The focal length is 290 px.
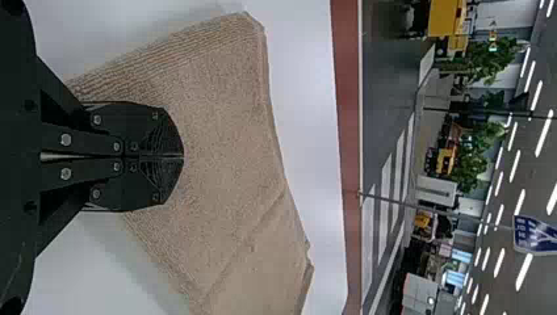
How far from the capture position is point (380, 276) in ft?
19.32

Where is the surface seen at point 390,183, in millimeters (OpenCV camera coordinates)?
(2057, 492, 5208)

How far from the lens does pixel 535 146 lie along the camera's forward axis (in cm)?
744.2

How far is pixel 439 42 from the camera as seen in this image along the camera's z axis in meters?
7.49

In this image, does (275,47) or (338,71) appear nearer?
(275,47)

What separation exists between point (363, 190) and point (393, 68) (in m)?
1.86

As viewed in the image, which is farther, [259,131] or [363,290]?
[363,290]

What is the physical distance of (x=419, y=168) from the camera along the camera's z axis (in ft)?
25.95

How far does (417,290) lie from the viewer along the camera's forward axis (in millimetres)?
7126

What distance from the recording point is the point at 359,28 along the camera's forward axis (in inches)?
106.52

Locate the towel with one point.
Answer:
[223,124]

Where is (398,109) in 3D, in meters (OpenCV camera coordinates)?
(2.064, -0.805, 4.880)

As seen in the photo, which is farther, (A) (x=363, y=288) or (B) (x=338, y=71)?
(A) (x=363, y=288)

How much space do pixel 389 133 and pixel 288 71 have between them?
14.805 ft

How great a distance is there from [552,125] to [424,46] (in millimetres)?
3557

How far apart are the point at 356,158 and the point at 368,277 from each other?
2.79 metres

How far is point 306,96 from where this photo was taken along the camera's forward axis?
40.6 cm

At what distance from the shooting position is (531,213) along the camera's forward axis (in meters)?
6.66
